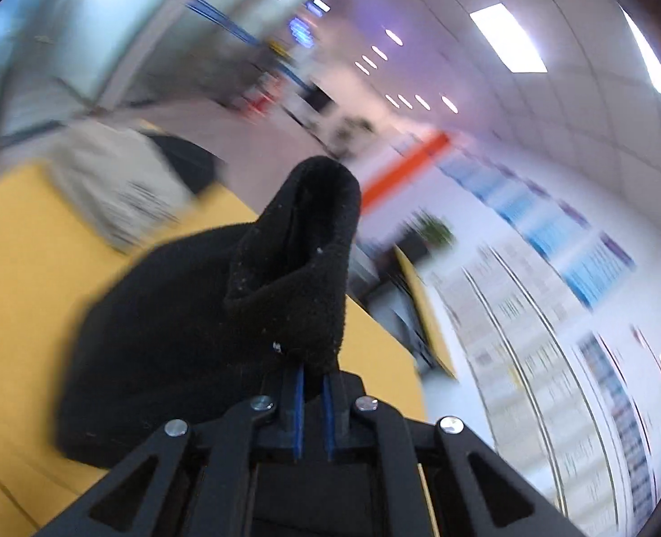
Looking at pixel 290,331 and pixel 367,439, the one further back is pixel 290,331.
Pixel 315,286 and pixel 339,391 are 36 mm apart.
Seen from the camera, pixel 315,286 lies at a depth of 83 mm.
The distance between the lens and pixel 339,391 is 84 mm.
The range from the camera to pixel 199,449 is 56 mm.
From the lens, pixel 390,441 is about 59 mm away.
The scene depth at pixel 401,254 is 2768 mm.
